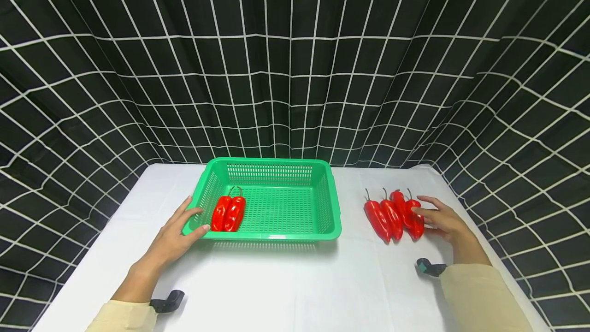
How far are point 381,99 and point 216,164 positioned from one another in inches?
19.05

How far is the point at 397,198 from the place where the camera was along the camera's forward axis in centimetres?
62.5

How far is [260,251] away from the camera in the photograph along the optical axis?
54.4 centimetres

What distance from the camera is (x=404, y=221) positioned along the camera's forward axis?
57.3cm

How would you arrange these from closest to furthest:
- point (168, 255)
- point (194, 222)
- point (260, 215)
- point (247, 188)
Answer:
1. point (168, 255)
2. point (194, 222)
3. point (260, 215)
4. point (247, 188)

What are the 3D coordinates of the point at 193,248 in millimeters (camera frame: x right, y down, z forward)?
(-237, 224, 535)

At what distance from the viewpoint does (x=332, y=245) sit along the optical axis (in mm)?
551

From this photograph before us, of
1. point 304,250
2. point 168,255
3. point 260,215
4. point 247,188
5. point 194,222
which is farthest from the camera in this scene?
point 247,188

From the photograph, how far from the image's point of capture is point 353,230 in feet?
1.92

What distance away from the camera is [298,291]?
47.9cm

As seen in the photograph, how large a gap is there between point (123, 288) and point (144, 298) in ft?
0.13

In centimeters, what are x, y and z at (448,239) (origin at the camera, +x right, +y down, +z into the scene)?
(36.1, 18.5, 49.8)

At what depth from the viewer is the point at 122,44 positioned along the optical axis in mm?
449

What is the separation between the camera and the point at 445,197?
2.198ft

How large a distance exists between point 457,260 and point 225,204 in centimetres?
54.3

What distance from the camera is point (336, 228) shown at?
0.47 m

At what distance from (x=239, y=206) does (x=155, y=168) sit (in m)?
0.38

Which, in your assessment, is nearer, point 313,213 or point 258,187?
point 313,213

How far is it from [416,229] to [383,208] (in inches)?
3.72

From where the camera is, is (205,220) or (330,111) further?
(330,111)

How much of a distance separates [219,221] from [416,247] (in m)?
0.50

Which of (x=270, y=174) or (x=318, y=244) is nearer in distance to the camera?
(x=318, y=244)

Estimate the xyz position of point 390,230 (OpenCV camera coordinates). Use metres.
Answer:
(0.256, 0.182, 0.558)
